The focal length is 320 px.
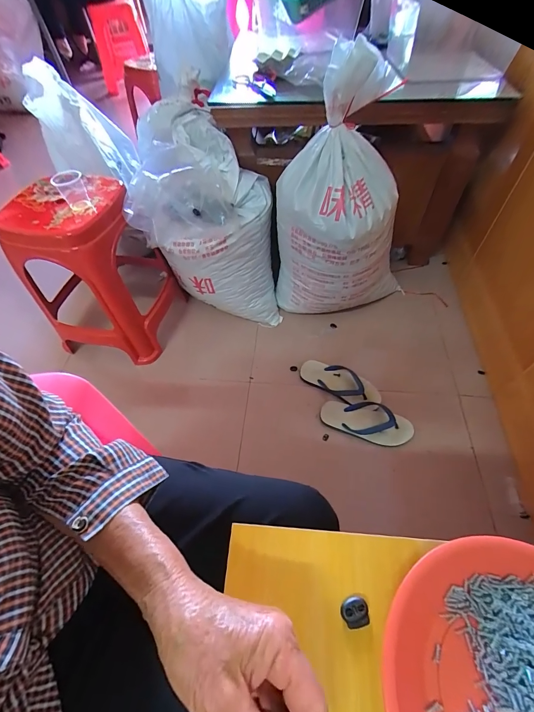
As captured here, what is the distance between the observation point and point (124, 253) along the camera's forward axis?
108.2 centimetres

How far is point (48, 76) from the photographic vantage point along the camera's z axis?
0.885 meters

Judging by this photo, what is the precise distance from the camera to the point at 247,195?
2.865 feet

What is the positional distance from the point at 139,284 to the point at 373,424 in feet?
2.981

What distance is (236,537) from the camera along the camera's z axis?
29.8 cm

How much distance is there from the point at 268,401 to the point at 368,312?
461 millimetres

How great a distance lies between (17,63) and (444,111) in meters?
2.452

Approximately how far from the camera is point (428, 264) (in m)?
1.171

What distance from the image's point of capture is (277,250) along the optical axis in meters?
0.978

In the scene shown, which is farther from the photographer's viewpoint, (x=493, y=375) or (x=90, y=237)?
(x=493, y=375)

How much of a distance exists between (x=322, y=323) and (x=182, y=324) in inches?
18.09

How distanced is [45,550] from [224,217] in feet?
2.317

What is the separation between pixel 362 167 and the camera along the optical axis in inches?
29.18

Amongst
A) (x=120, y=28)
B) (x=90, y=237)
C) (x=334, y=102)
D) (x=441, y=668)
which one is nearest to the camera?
(x=441, y=668)

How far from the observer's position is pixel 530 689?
0.225m

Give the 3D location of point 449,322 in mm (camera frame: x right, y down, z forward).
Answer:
(588, -107, 1040)

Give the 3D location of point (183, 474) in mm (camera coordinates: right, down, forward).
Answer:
(-108, 153, 420)

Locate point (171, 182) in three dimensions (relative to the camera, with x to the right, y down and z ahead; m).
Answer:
(-0.247, -0.447, 0.834)

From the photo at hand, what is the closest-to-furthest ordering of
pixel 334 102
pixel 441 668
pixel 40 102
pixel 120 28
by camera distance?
pixel 441 668 → pixel 334 102 → pixel 40 102 → pixel 120 28

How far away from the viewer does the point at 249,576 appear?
283 mm

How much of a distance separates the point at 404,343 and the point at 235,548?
87.6 cm

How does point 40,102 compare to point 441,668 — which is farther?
point 40,102
